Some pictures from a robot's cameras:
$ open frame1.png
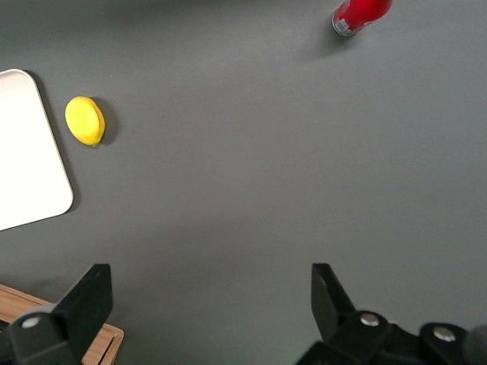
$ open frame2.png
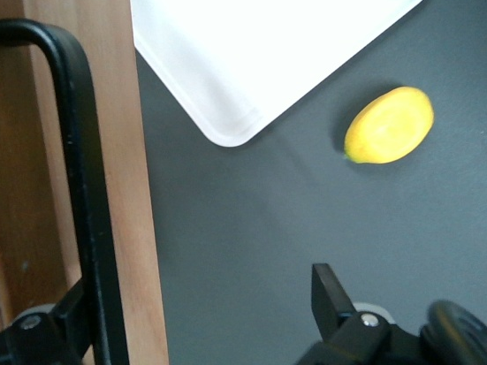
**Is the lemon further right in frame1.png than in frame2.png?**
no

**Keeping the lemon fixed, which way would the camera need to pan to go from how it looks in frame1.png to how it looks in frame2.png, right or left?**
left

